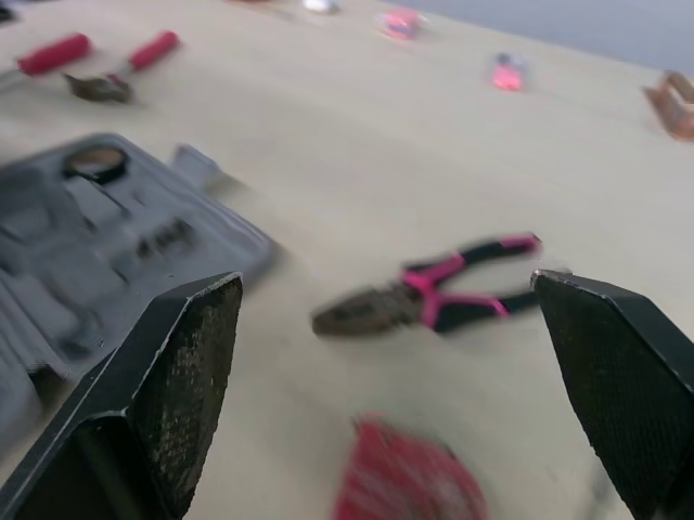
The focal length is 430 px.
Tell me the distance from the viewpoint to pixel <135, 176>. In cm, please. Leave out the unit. 30.5
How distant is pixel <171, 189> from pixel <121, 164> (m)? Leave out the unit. 0.047
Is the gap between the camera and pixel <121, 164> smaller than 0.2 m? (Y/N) N
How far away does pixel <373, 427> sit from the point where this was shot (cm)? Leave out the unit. 18.5
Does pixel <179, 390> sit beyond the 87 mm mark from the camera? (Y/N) N
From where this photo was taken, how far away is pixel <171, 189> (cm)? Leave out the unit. 29.2
